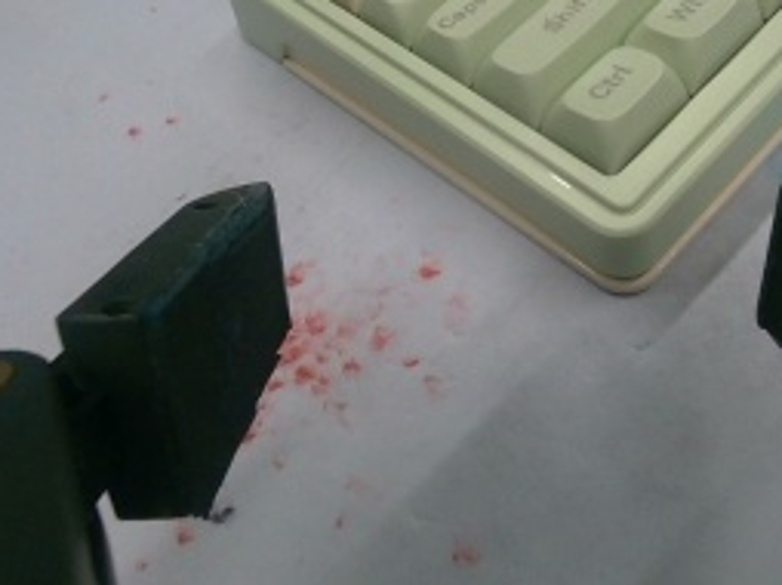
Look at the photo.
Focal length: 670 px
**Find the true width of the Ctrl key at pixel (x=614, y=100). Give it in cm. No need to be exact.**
2 centimetres

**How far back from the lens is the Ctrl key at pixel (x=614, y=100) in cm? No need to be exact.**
12 centimetres

